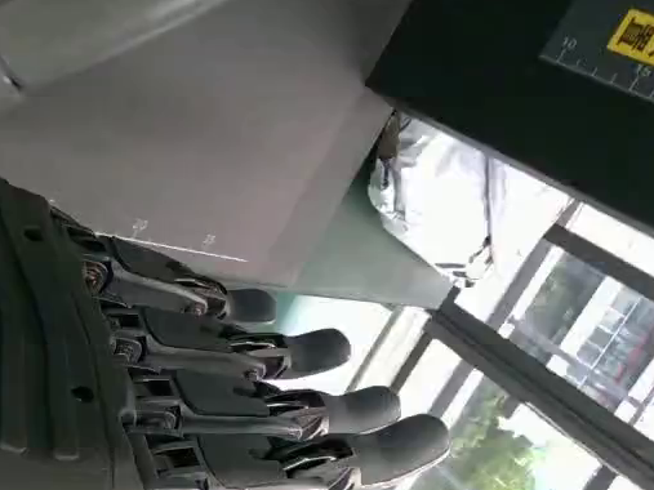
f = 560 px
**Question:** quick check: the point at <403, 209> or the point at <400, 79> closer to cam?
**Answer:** The point at <400, 79>

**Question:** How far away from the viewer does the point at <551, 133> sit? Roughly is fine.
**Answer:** 11 inches

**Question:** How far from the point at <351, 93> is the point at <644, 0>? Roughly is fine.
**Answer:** 6 inches

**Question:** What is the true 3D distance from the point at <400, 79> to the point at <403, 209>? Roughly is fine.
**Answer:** 5 inches

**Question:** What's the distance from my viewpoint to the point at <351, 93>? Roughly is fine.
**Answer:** 13 inches

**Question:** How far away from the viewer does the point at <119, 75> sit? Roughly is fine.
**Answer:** 9 inches

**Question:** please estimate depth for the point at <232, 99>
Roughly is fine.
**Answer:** 11 inches

